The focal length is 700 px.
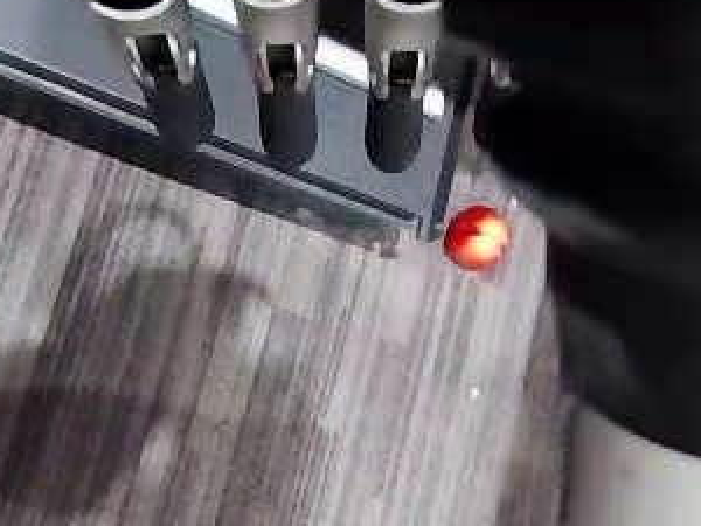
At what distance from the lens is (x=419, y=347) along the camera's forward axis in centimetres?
64.5

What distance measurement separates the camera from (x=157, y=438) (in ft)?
1.854

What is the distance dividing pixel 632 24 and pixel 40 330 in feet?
1.829

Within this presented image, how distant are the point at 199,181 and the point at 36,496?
27.7 cm

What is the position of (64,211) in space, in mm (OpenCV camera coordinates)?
(-219, -38, 559)

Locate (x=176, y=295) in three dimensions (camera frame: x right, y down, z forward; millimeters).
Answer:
(-140, 27, 580)

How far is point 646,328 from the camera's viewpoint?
7.1 cm

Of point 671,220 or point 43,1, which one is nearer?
point 671,220

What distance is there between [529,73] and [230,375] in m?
0.546

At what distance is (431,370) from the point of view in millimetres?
646

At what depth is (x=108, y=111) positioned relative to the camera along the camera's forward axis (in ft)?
1.551

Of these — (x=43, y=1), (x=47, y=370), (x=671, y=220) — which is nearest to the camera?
(x=671, y=220)

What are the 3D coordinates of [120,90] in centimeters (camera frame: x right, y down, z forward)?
(-14.6, -10.9, 47.1)

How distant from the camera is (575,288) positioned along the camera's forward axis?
7.6 cm

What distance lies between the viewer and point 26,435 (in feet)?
1.753

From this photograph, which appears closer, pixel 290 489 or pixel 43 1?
pixel 43 1

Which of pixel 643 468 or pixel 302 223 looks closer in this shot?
pixel 643 468

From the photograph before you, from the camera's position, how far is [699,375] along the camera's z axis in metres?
0.071

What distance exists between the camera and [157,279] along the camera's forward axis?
57.7 cm

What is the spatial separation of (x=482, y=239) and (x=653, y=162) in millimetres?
566

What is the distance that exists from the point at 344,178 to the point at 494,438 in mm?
299

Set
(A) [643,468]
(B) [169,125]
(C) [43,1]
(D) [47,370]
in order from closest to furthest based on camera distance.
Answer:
1. (A) [643,468]
2. (B) [169,125]
3. (C) [43,1]
4. (D) [47,370]

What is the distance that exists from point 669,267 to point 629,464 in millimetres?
30
